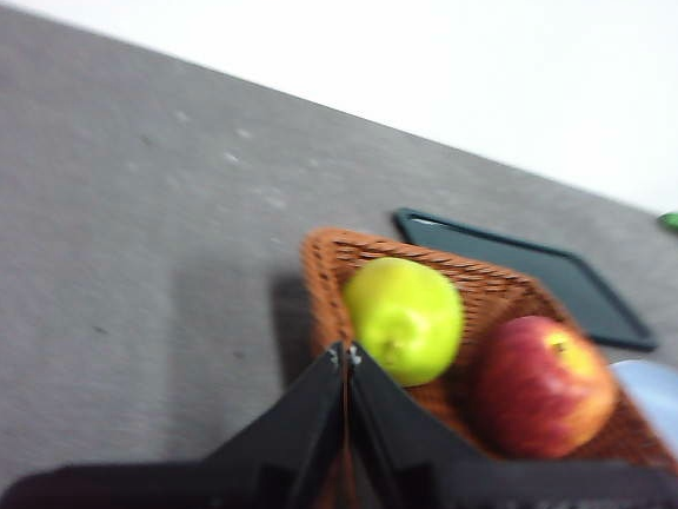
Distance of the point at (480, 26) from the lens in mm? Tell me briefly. Roughly 759 mm from the viewpoint.
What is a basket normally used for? A basket is normally used for holding or carrying things.
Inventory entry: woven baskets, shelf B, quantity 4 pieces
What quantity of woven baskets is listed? The listed quantity is 4 pieces.
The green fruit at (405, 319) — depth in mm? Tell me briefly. It's about 262 mm away.
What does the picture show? A gripper is over a brown woven basket holding a green fruit and a red fruit on a grey surface, with a dark tray behind it.
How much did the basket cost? Can't tell from the photo.
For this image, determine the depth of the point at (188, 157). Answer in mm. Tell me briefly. About 475 mm.
